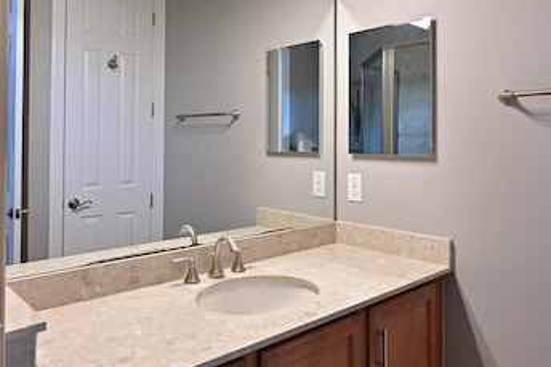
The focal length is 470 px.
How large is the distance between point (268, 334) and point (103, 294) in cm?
57

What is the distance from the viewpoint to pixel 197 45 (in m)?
1.68

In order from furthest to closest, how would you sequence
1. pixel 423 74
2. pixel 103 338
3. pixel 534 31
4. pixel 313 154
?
pixel 313 154 > pixel 423 74 > pixel 534 31 > pixel 103 338

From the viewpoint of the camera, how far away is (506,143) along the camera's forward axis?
1518mm

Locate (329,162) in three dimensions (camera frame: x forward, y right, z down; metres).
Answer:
(2.07, 0.24, -0.10)

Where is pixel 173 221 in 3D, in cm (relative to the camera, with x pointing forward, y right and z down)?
(165, -35, 13)

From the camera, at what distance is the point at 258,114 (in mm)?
1930

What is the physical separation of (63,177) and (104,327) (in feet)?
1.54

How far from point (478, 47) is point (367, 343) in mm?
1055

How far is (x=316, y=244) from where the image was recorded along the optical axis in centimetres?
202

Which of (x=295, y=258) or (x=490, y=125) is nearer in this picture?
(x=490, y=125)

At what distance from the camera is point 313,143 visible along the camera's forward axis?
81.0 inches

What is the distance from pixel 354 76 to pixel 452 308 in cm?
100

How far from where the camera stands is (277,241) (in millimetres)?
1892

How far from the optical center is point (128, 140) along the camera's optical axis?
1.53 m

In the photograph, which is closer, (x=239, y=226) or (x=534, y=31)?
(x=534, y=31)

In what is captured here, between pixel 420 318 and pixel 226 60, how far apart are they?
118cm

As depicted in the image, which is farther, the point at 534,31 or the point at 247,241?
the point at 247,241

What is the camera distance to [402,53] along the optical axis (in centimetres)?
178

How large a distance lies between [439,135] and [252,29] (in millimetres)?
849

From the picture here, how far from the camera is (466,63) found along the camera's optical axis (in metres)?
1.61

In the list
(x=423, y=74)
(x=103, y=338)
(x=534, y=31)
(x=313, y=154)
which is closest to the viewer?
(x=103, y=338)

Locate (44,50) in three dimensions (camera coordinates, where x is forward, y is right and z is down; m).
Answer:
(1.32, -0.65, -0.38)
